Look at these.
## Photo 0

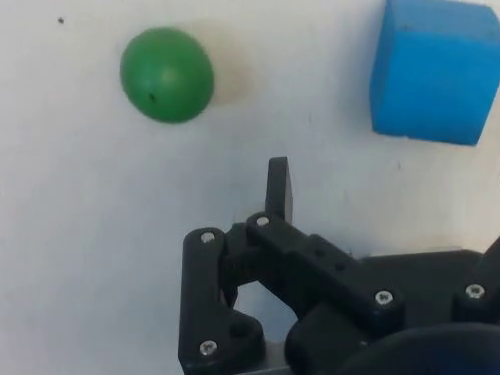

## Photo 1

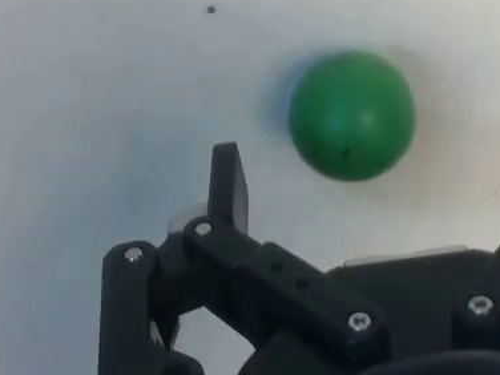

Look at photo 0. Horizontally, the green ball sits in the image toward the left.
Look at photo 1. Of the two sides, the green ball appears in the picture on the right.
